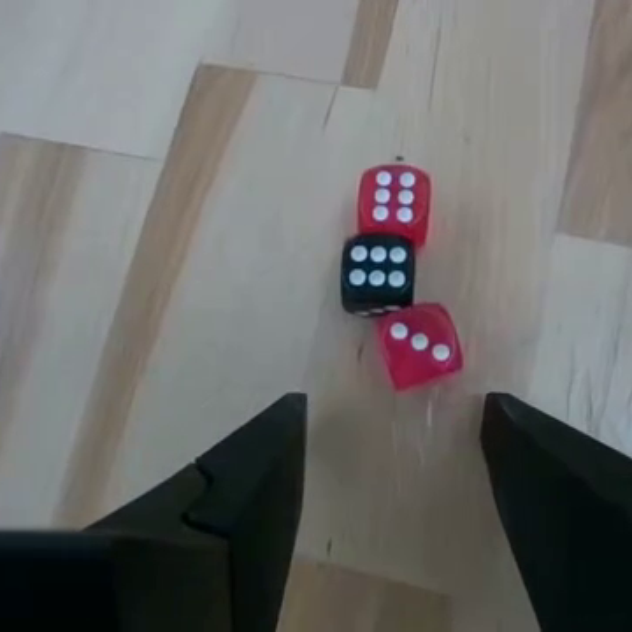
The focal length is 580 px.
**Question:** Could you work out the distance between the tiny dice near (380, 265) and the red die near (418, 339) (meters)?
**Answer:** 0.015 metres.

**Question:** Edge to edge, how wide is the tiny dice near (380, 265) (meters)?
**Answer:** 0.013 metres.

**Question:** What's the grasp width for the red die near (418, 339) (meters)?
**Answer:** 0.014 metres.

